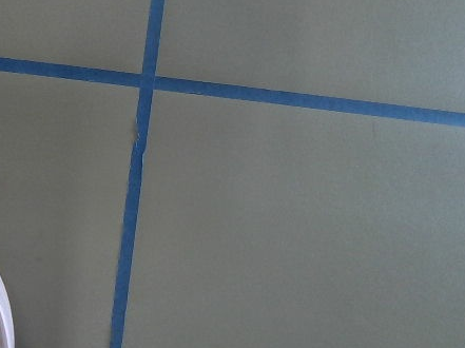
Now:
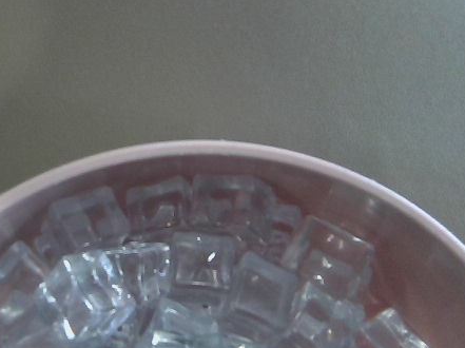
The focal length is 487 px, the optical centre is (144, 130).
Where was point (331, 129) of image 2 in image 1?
[4, 168]
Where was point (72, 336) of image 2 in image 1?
out of view
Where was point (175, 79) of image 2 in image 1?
out of view
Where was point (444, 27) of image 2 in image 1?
[74, 103]
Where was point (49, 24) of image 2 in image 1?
out of view
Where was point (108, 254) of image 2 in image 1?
out of view
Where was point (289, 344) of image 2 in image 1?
out of view
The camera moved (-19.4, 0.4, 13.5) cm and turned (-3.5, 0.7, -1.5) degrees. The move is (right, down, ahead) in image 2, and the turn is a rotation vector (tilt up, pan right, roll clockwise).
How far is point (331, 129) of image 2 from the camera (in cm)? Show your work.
Match in image 1: (4, 168)
Lens distortion: small
With the camera's turn undone = (4, 168) rotated by (3.5, -0.7, 1.5) degrees = (-3, 135)
Parallax in x = -3 - 331 = -334 px
Pixels from centre = -3 - 144 = -147 px
Depth = (focal length × move right - pixels from centre × move ahead) / parallax = (487 × (-19.4) - (-147) × 13.5) / (-334) = (-9447.8 - (-1984.5)) / (-334) = -7463.3 / (-334) = 22.3 cm
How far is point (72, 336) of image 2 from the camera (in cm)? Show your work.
Match in image 1: out of view, so can't triangulate
Depth by eye ≈ 16.2 cm
